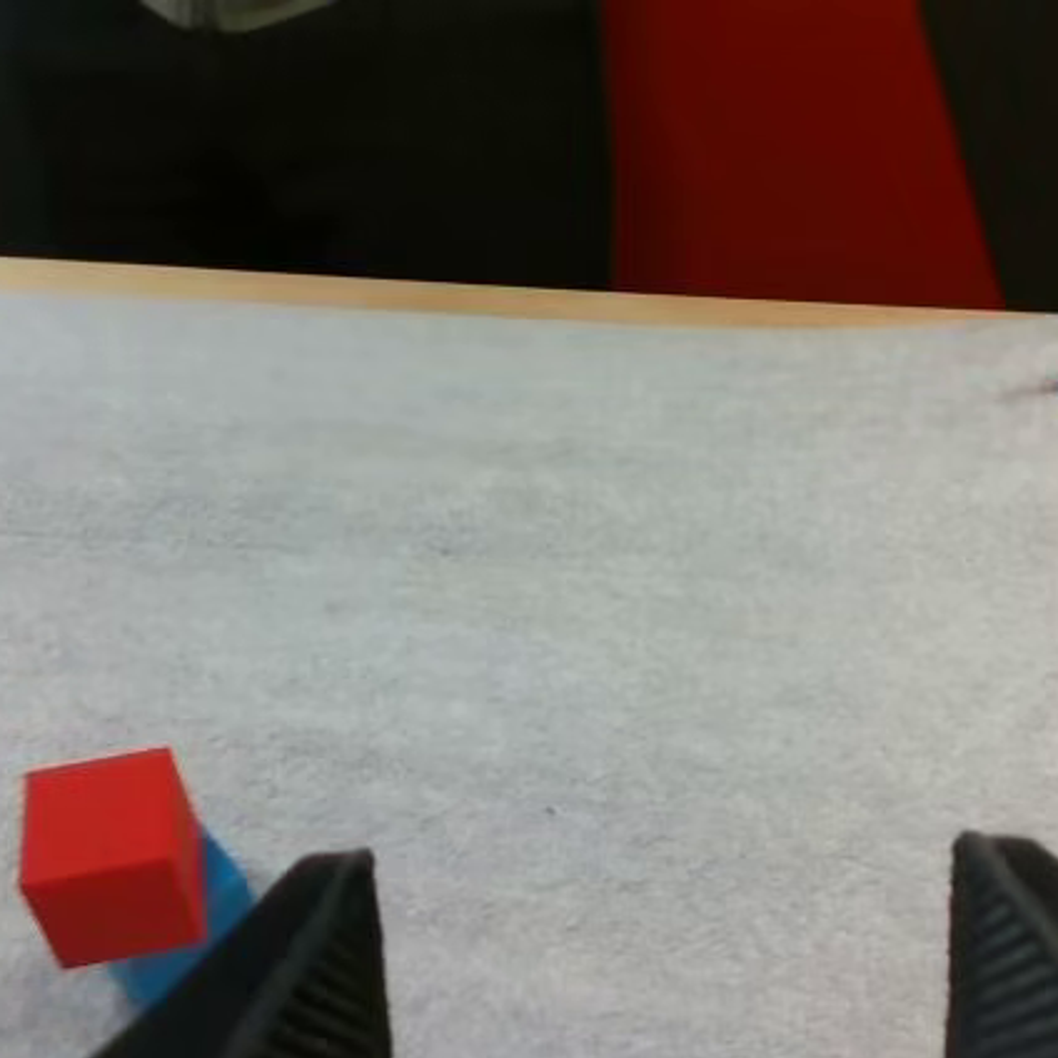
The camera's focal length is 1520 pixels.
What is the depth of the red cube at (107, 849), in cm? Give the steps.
True size ≈ 5.1 cm
Endpoints: (93, 761), (126, 958)
Size in pixels = sqrt((126 - 93)^2 + (958 - 761)^2) = 200 px
Depth = focal length * true size / size in pixels = 1520 * 5.1 / 200 = 38.8 cm
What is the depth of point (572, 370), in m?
0.681
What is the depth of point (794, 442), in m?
0.633
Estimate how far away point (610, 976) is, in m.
0.428
